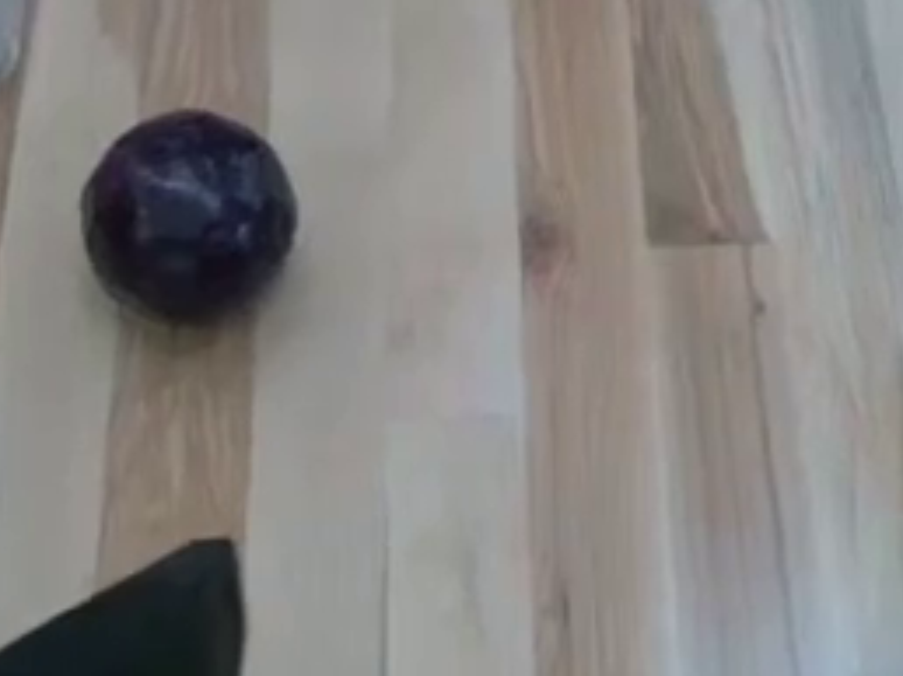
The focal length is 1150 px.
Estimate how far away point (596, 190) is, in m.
0.391
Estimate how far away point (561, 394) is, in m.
0.365
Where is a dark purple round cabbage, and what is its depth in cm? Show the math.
Location: (183, 201)
Edge pixels: (132, 302), (247, 130)
Size in the image = sqrt((247 - 132)^2 + (302 - 130)^2) = 207 px
Physical size: about 6.3 cm
Depth = focal length * physical size / size in the image = 1150 * 6.3 / 207 = 35.0 cm
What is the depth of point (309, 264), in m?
0.382
